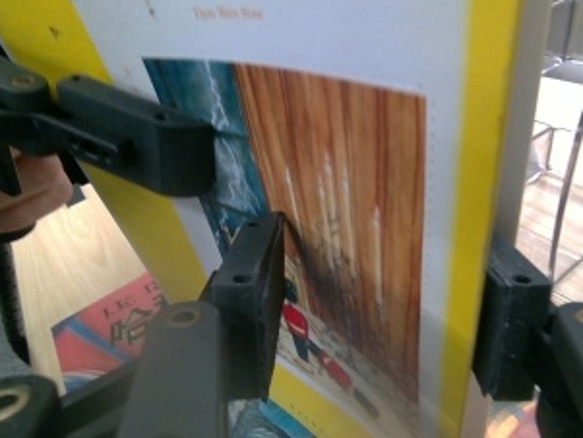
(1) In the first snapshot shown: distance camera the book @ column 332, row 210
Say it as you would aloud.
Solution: Ninety-four millimetres.
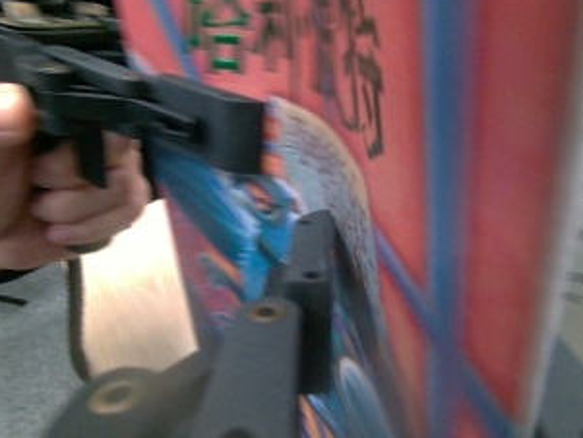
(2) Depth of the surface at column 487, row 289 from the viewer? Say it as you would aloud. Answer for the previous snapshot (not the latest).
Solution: Sixty-nine millimetres.
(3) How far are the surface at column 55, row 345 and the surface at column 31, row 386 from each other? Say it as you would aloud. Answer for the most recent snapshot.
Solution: One hundred forty-four millimetres.
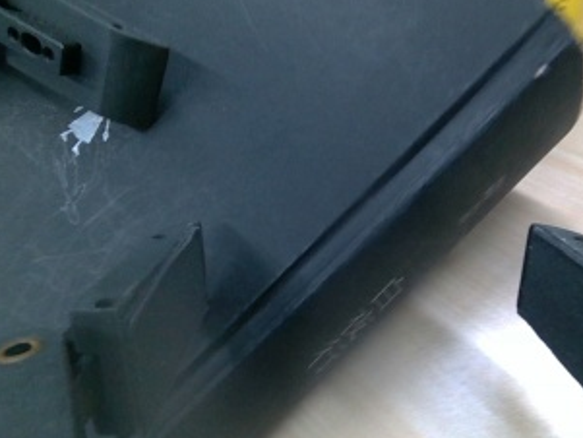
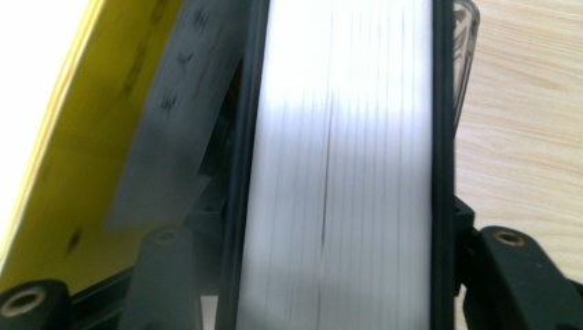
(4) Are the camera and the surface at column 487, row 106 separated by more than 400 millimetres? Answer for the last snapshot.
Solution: No.
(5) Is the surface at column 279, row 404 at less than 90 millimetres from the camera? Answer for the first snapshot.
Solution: No.
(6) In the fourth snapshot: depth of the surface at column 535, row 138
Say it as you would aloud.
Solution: Two hundred fifty-three millimetres.
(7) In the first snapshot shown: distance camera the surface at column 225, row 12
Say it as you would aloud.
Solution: Eighty-one millimetres.
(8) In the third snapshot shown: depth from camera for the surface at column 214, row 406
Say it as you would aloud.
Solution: One hundred millimetres.
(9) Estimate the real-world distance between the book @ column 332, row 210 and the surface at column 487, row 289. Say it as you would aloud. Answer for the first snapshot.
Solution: Thirty-seven millimetres.
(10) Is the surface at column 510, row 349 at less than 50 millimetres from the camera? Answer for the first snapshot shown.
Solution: No.
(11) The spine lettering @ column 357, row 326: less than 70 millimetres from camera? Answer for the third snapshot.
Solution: No.
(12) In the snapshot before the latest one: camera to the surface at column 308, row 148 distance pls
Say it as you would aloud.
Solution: One hundred eight millimetres.
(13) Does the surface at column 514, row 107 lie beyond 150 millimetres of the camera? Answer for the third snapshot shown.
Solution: No.
